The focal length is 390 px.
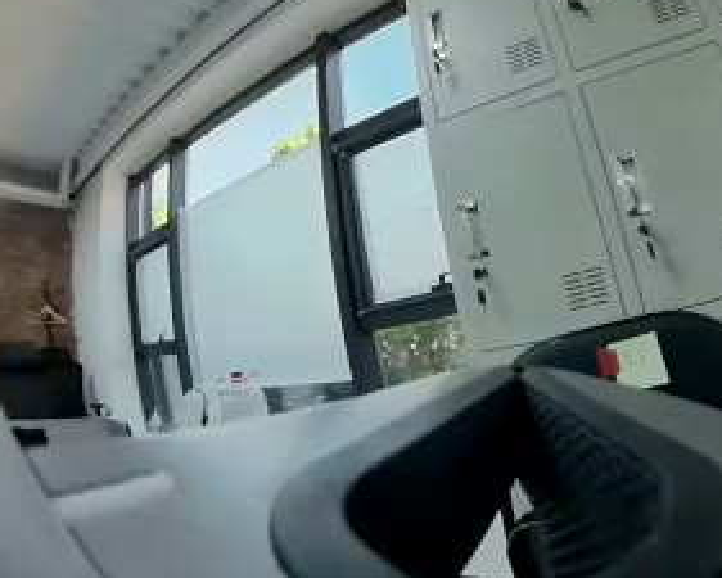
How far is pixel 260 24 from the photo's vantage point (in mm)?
1855

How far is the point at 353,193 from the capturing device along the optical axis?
71.58 inches

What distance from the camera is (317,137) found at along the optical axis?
1985mm

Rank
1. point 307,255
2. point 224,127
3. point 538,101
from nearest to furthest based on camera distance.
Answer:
point 538,101 < point 307,255 < point 224,127

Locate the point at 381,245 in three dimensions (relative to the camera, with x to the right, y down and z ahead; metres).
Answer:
(0.085, -0.188, 1.742)

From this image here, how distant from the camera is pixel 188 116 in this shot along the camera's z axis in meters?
2.66

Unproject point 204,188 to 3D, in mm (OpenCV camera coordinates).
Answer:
(-1106, -634, 2756)

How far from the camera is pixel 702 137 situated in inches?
15.30

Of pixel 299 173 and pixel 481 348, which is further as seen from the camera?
pixel 299 173

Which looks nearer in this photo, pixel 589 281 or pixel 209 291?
pixel 589 281

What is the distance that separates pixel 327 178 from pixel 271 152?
608 mm

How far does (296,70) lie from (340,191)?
885 millimetres

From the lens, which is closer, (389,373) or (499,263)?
(499,263)

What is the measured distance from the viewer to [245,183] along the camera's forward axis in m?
2.38

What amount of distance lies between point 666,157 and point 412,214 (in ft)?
4.01

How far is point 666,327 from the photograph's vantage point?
439 millimetres

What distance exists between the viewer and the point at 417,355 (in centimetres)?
167.1

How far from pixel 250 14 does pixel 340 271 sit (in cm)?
143.8

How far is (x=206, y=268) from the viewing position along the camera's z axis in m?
2.66

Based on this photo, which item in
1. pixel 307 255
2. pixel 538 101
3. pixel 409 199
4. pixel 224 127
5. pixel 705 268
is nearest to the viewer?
pixel 705 268

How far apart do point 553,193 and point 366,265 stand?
126.9 centimetres

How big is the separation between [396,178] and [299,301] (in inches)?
31.45

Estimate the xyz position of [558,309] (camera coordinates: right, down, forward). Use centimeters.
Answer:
(30.6, 4.5, 57.2)
